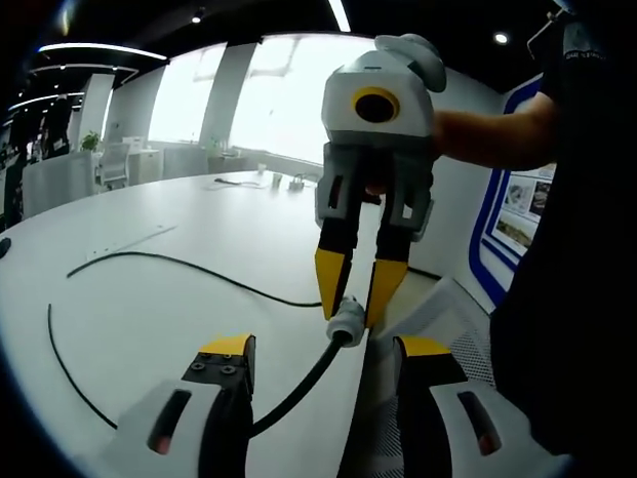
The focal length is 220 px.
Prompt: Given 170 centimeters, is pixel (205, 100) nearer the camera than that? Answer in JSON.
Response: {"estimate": false}

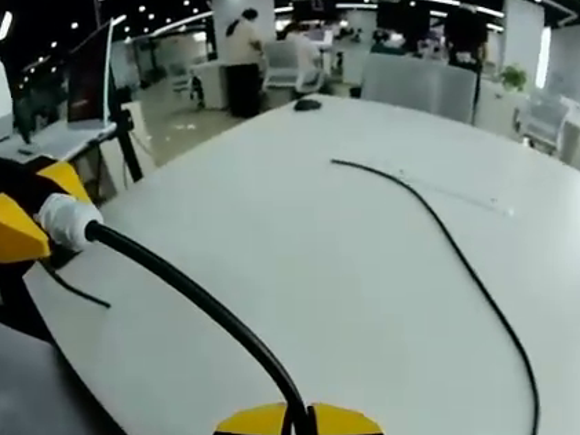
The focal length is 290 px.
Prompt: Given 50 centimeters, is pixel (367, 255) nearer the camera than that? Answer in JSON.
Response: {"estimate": true}

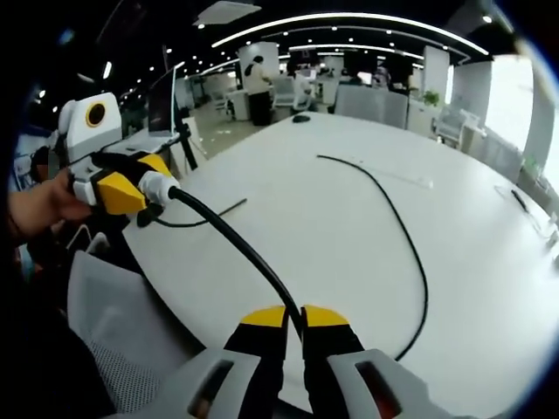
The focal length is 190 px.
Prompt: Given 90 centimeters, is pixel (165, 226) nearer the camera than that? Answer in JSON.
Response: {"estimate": true}

